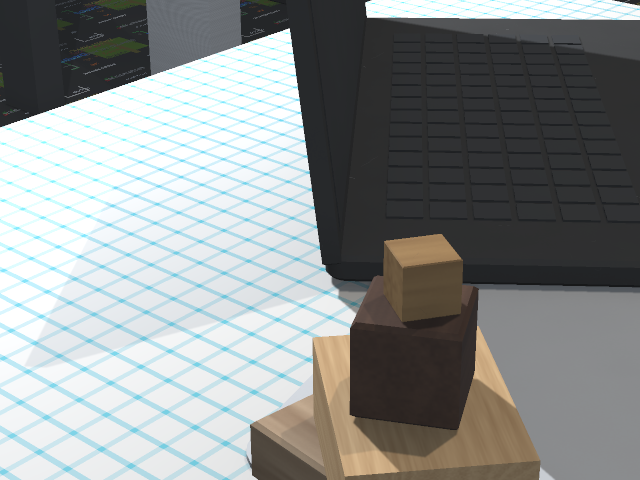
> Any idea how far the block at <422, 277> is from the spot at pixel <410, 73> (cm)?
About 41.0 centimetres
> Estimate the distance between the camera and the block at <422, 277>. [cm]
About 35.3 centimetres
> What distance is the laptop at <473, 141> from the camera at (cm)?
About 65.6 centimetres
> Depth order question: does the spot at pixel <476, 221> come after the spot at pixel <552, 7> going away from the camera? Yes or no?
No
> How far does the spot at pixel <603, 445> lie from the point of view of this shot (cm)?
About 44.7 centimetres
